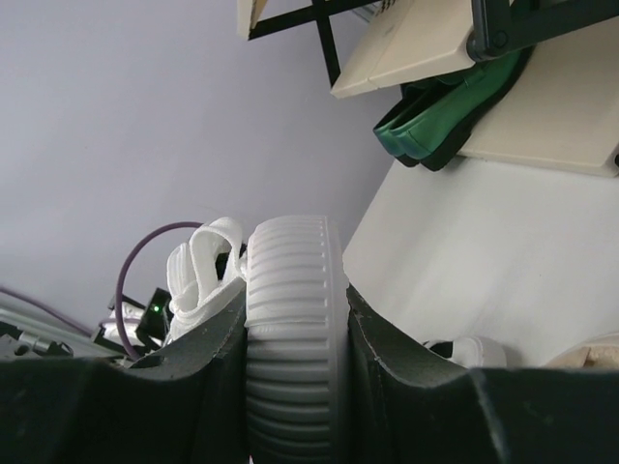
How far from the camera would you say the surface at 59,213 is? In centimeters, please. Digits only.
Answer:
86
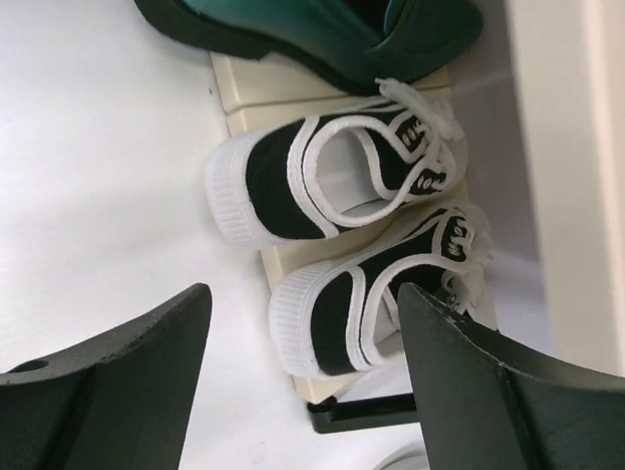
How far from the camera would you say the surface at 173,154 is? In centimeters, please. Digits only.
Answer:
27
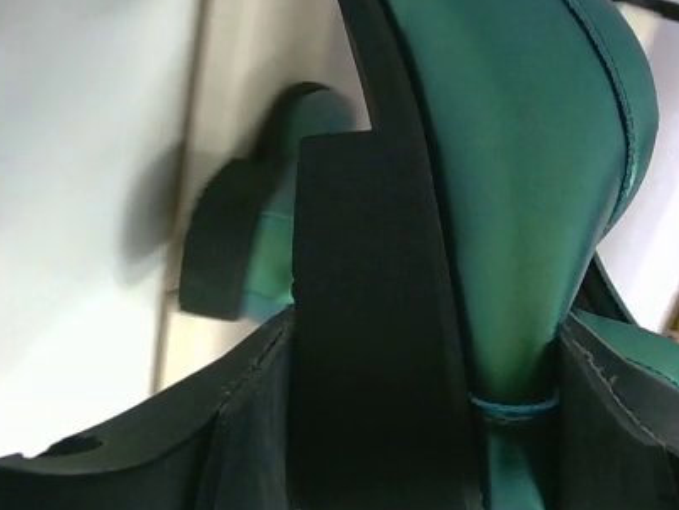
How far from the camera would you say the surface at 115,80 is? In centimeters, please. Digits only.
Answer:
28
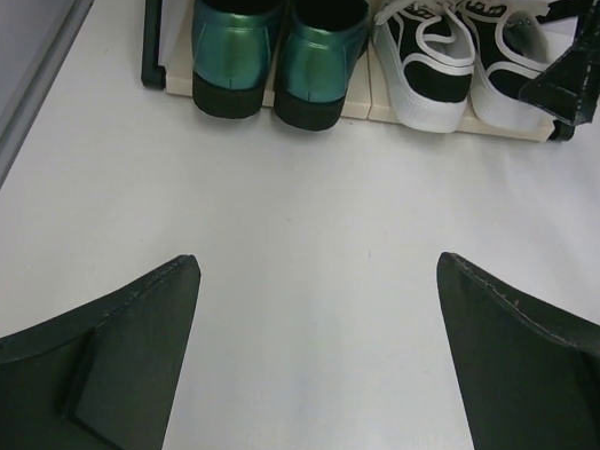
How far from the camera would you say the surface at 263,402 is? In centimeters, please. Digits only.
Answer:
36
